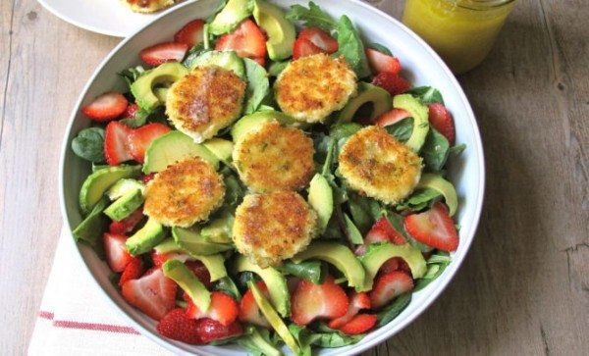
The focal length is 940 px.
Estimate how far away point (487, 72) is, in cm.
75.0
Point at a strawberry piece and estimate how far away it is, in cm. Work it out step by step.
Location: (318, 301)
Edges: (293, 307), (347, 295)
Size in the image = √((347 - 293)² + (307 - 295)²) = 55 px
Physical size ≈ 3.6 cm
Distance = focal length × physical size / size in the image = 940 × 3.6 / 55 = 61.5 cm
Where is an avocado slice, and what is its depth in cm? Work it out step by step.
Location: (174, 152)
Edges: (145, 154), (210, 151)
Size in the image = √((210 - 145)² + (154 - 151)²) = 65 px
Physical size ≈ 4.4 cm
Distance = focal length × physical size / size in the image = 940 × 4.4 / 65 = 63.6 cm
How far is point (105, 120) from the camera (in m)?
0.671
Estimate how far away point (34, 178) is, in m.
0.736
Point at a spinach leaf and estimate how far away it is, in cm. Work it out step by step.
Location: (351, 47)
Edges: (341, 17), (363, 76)
Size in the image = √((363 - 341)² + (76 - 17)²) = 63 px
Physical size ≈ 4.6 cm
Distance = focal length × physical size / size in the image = 940 × 4.6 / 63 = 68.6 cm
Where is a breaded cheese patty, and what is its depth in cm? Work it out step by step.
Location: (380, 165)
Edges: (344, 144), (414, 186)
Size in the image = √((414 - 344)² + (186 - 144)²) = 82 px
Physical size ≈ 5.5 cm
Distance = focal length × physical size / size in the image = 940 × 5.5 / 82 = 63.0 cm
